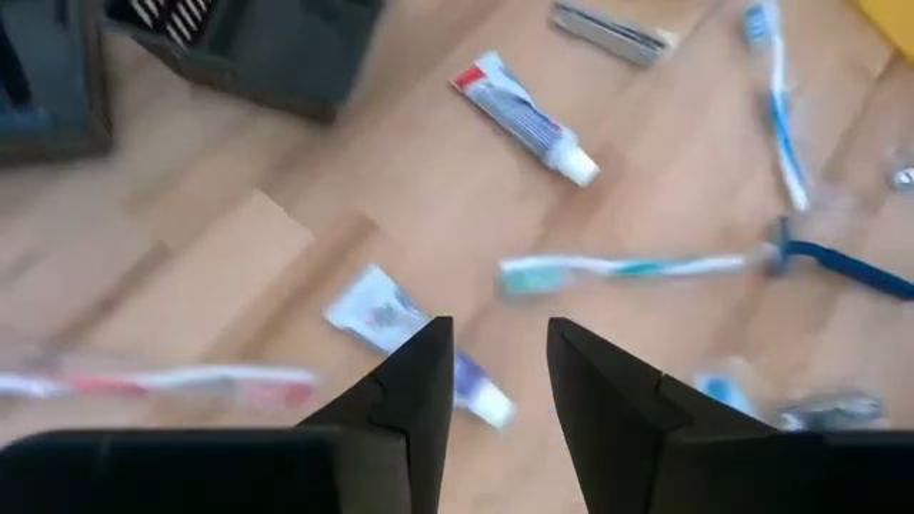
Question: Quick check: fingertips to the white toothpaste tube at pixel (x=487, y=83), along the approach axis, how far? Use inches. Just the number.
Answer: 8.0

Question: For the white toothpaste tube at pixel (x=487, y=83), give the up-or-down offset from the gripper's boresight in the wrist image. Use inches. Just the number. Count down as positive.
Answer: -2.4

